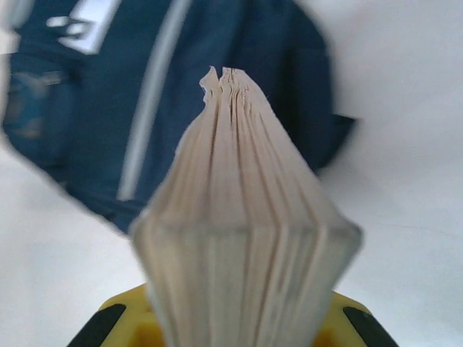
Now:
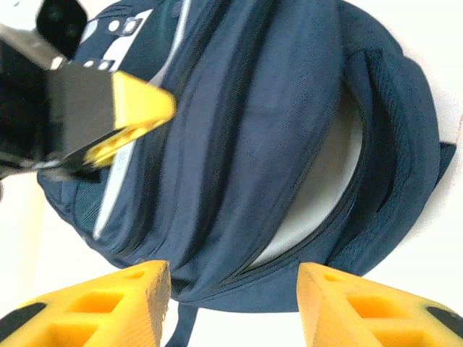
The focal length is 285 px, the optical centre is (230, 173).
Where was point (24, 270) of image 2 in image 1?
out of view
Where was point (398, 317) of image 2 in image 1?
on the gripper
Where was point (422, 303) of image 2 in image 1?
on the gripper
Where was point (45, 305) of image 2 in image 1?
on the gripper
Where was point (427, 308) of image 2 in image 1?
on the gripper
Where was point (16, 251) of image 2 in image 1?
out of view
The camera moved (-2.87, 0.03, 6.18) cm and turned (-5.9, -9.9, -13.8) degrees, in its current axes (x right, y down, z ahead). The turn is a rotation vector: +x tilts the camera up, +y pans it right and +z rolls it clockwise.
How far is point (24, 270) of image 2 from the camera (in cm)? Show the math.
Same point in image 1: out of view, so can't triangulate
Estimated depth: about 68.7 cm
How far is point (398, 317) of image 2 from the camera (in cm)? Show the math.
Same point in image 1: it moves with the camera, so can't triangulate
Estimated depth: about 6.1 cm
